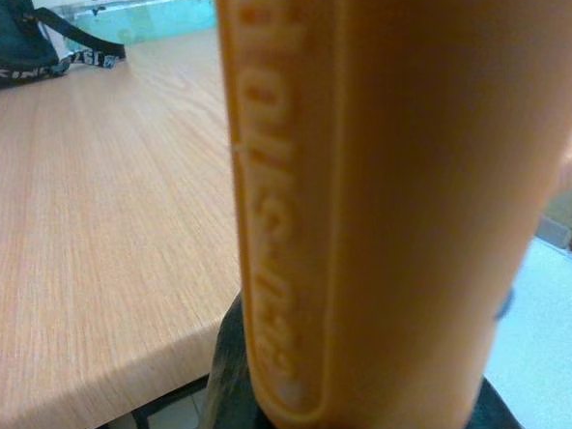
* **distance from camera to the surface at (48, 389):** 14.4 centimeters
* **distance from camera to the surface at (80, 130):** 37.7 centimeters
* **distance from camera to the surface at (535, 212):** 5.1 centimeters
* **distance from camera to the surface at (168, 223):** 22.7 centimeters
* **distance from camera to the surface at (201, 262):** 19.6 centimeters
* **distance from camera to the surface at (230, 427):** 6.6 centimeters
